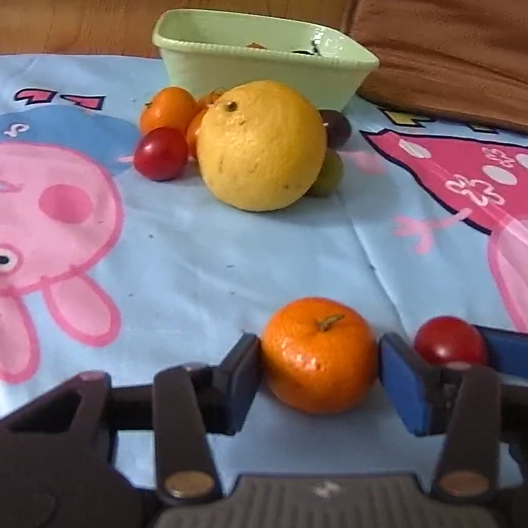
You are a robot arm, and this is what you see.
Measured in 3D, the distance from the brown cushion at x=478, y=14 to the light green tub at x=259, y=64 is 34.2 centimetres.
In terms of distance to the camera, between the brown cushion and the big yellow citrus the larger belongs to the brown cushion.
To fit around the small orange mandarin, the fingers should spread 3.6 centimetres.
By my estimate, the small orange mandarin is 13.9 centimetres from the camera.
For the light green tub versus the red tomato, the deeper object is the light green tub.
